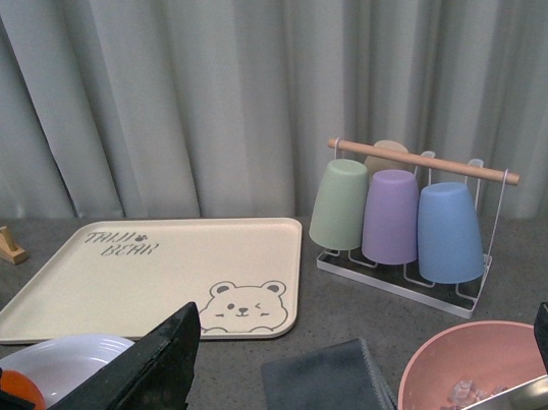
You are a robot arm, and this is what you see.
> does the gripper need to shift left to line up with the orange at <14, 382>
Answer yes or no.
yes
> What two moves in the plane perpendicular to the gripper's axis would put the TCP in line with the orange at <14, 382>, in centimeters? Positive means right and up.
(-28.8, -23.6)
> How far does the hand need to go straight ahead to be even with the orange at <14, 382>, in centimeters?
16.3
